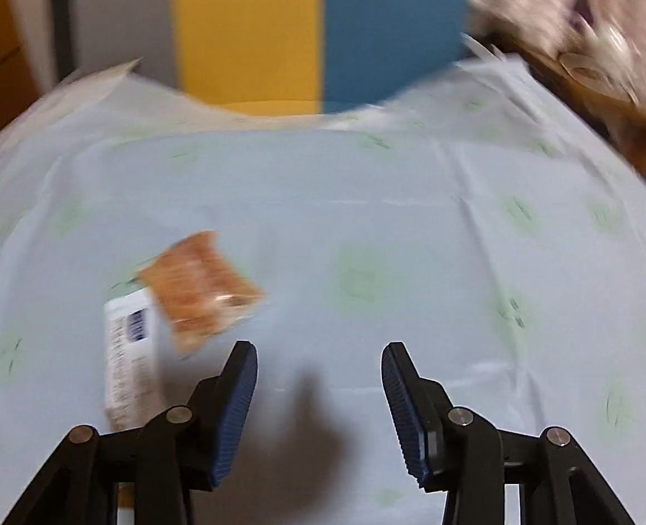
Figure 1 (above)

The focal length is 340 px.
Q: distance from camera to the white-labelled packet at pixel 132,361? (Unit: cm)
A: 20.7 cm
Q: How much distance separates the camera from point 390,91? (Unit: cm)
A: 78.4 cm
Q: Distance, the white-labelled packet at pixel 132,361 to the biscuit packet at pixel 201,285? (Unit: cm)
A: 7.6 cm
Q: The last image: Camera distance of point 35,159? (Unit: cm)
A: 37.6 cm
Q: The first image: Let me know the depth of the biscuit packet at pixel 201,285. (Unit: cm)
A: 22.7 cm
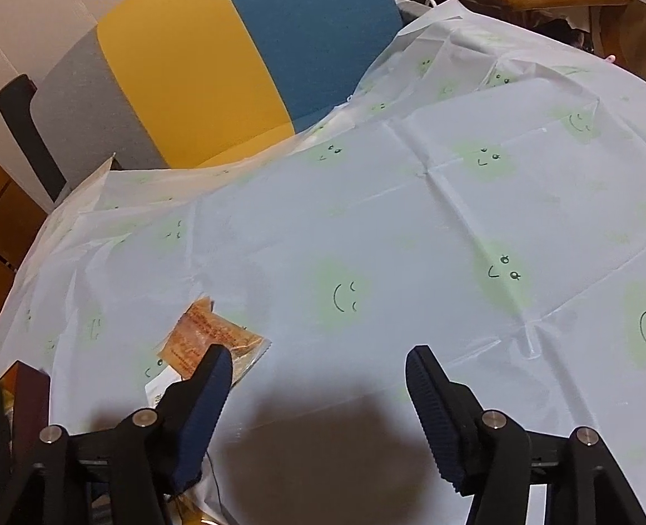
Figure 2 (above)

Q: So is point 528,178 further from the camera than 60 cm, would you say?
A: no
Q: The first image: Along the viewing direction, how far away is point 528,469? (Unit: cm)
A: 6.1 cm
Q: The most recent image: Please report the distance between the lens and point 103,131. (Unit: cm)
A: 79.1 cm
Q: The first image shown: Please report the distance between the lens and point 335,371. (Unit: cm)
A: 21.0 cm
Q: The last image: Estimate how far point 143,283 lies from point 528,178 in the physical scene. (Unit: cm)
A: 41.5 cm
